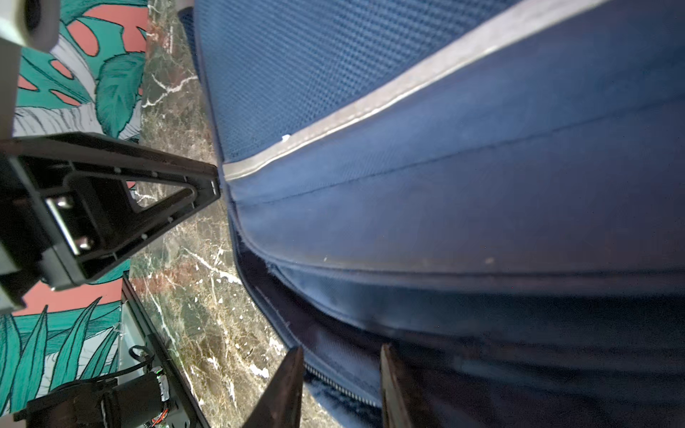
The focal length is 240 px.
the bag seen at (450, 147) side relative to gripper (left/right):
right
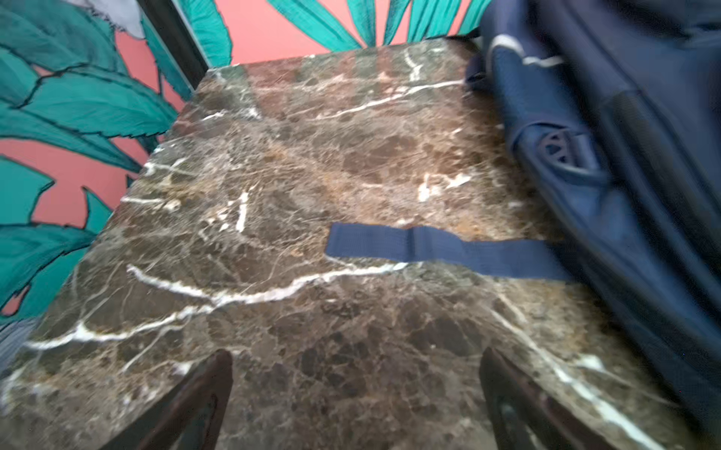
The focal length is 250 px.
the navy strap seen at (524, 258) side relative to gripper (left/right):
right
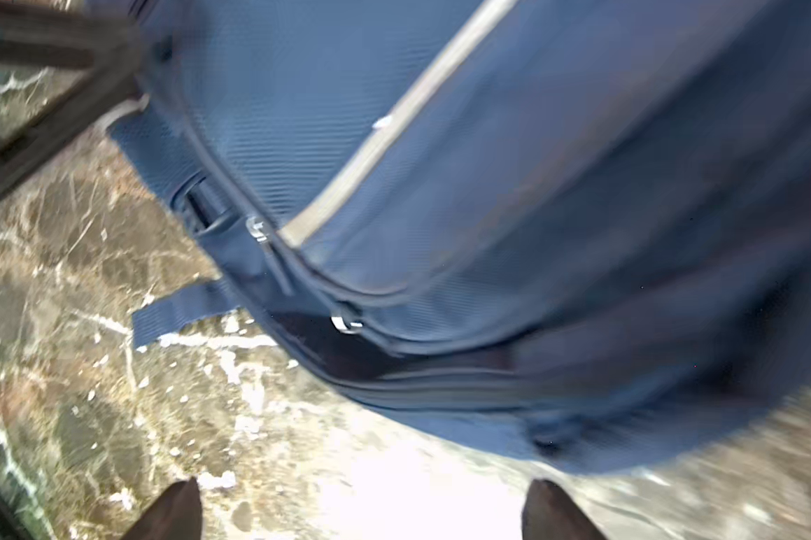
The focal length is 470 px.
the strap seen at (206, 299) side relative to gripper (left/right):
left
